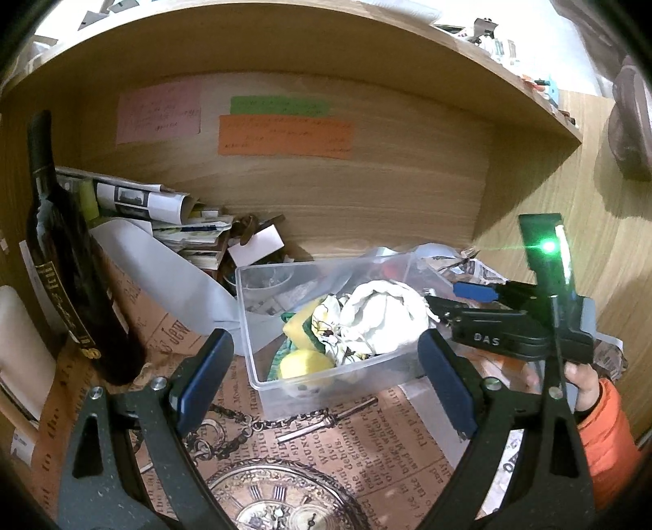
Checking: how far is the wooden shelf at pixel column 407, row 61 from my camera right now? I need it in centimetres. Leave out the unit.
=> 18.0
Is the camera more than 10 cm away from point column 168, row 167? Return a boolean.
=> True
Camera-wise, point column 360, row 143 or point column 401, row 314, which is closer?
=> point column 401, row 314
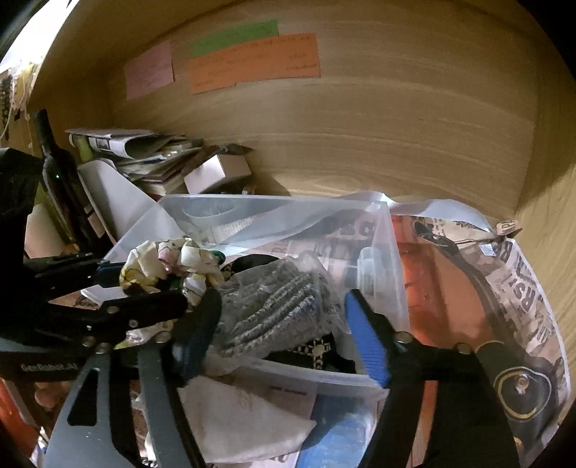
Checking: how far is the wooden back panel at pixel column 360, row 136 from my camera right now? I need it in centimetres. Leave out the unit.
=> 24.6
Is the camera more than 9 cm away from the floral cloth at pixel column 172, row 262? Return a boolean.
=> True
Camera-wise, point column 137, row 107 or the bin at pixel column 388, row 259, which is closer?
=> bin at pixel column 388, row 259
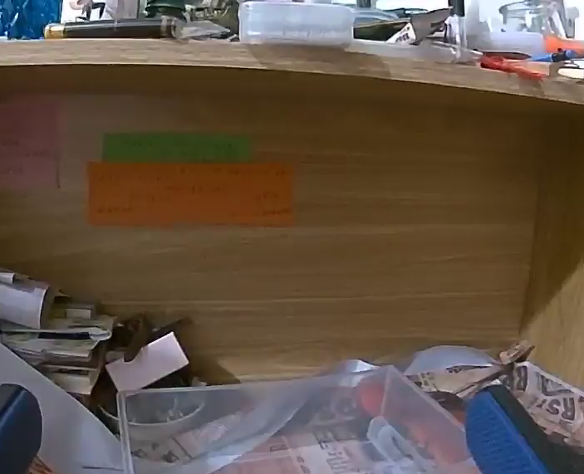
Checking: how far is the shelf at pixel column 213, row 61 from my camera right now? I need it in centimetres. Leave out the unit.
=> 26.6
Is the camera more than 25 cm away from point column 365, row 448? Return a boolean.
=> True
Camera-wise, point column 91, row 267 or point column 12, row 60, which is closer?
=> point column 12, row 60
